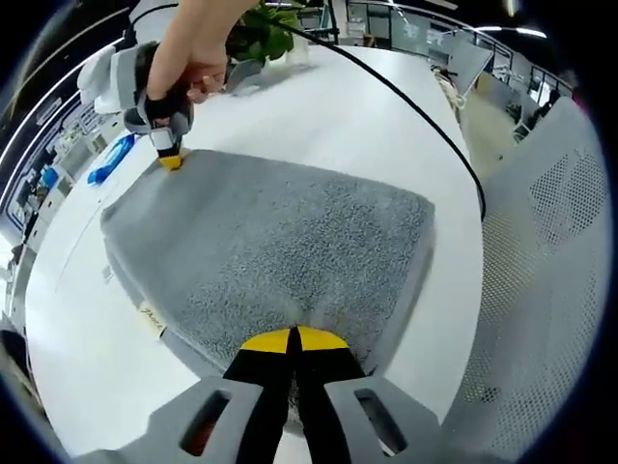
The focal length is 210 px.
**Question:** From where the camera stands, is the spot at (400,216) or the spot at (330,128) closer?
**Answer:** The spot at (400,216)

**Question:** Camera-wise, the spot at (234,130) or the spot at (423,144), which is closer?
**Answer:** The spot at (423,144)

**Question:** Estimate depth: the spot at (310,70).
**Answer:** 47.5 cm

